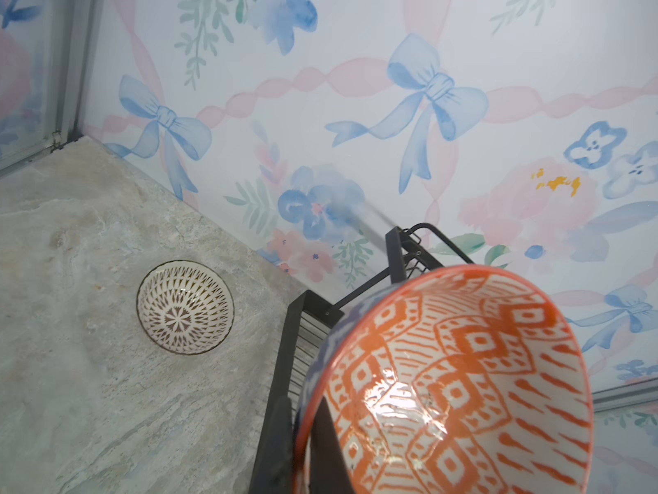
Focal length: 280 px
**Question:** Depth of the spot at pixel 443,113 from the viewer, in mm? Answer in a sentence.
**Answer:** From the viewpoint of this photo, the spot at pixel 443,113 is 393 mm away.

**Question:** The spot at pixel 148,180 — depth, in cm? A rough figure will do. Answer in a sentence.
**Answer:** In this image, the depth of the spot at pixel 148,180 is roughly 43 cm.

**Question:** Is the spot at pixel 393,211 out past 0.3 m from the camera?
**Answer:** Yes.

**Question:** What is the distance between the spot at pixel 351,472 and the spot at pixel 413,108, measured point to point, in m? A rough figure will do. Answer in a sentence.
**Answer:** A string stretched from the spot at pixel 351,472 to the spot at pixel 413,108 would measure 0.39 m.

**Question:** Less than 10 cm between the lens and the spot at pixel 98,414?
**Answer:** No.

